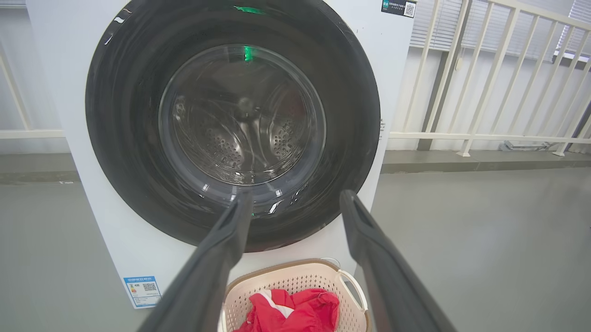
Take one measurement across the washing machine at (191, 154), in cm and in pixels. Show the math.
True size ≈ 57.1 cm
Opposite edges: (72, 154), (383, 154)
Size in pixels = 383 − 72 = 311 px
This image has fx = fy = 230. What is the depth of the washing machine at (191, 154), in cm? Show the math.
Depth = focal length × true size ÷ size in pixels = 230 × 57.1 ÷ 311 = 42.2 cm
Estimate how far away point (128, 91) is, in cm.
32.2
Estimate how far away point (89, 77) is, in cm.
30.3
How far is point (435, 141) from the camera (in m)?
1.710
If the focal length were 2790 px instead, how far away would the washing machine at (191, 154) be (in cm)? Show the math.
Depth = focal length × true size ÷ size in pixels = 2790 × 57.1 ÷ 311 = 512.2 cm
